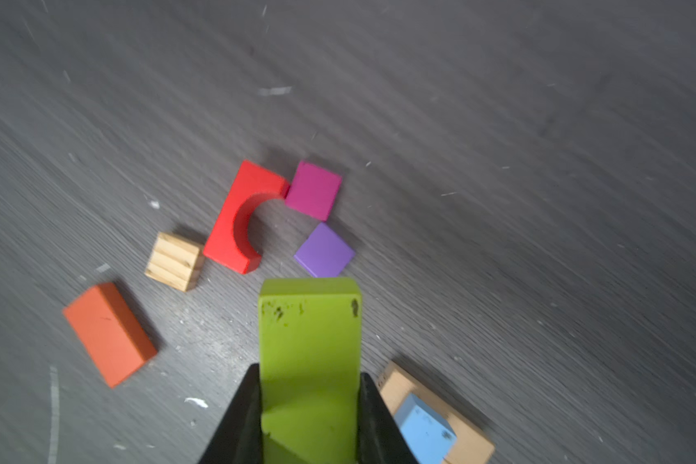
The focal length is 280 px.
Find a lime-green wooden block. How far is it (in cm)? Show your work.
Location: (310, 309)
Edge pixels: (260, 374), (359, 374)
Apparent size = 359 - 260 = 99 px
Real size ~ 2.9 cm
Distance from the camera = focal length * real size / apparent size = 280 * 2.9 / 99 = 8.2 cm
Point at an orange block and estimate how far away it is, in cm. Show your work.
Location: (102, 320)
Edge pixels: (84, 292), (134, 371)
Apparent size = sqrt((134 - 84)**2 + (371 - 292)**2) = 93 px
Real size ~ 6.0 cm
Distance from the camera = focal length * real size / apparent size = 280 * 6.0 / 93 = 18.1 cm
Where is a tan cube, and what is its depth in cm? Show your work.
Location: (176, 261)
Edge pixels: (151, 253), (200, 270)
Apparent size = sqrt((200 - 151)**2 + (270 - 253)**2) = 52 px
Real size ~ 3.3 cm
Distance from the camera = focal length * real size / apparent size = 280 * 3.3 / 52 = 17.8 cm
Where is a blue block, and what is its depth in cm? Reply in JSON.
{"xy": [427, 433], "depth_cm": 15.9}
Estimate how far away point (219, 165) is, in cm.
19.9
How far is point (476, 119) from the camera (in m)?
0.19
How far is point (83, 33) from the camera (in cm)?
20.9
